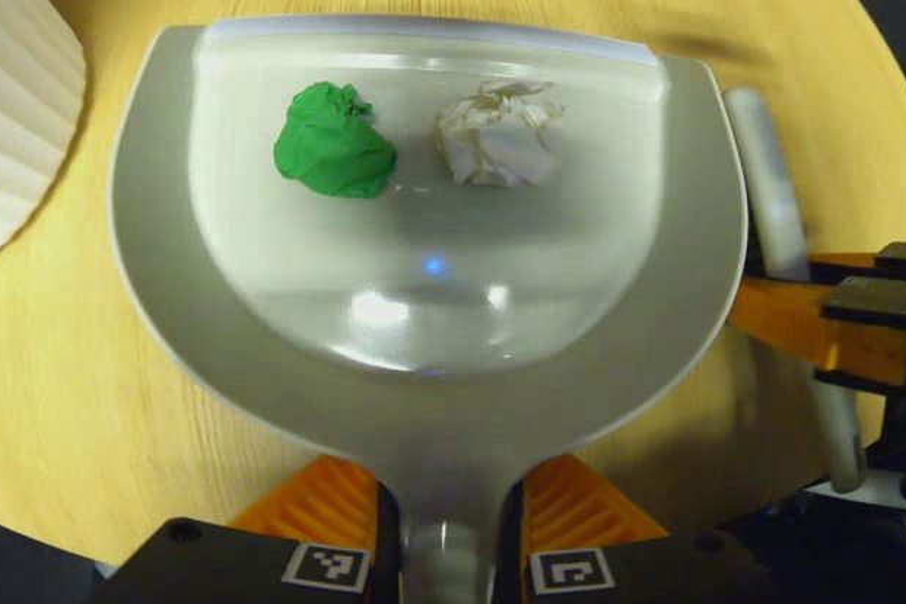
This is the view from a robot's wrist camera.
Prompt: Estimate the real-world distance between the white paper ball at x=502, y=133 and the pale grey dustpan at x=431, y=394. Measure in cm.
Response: 10.8 centimetres

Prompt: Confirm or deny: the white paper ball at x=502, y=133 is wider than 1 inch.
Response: yes

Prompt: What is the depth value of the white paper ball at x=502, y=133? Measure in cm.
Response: 16.6 centimetres

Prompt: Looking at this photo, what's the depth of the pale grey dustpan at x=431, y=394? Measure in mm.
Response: 146 millimetres

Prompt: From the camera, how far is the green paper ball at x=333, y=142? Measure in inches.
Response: 6.2 inches

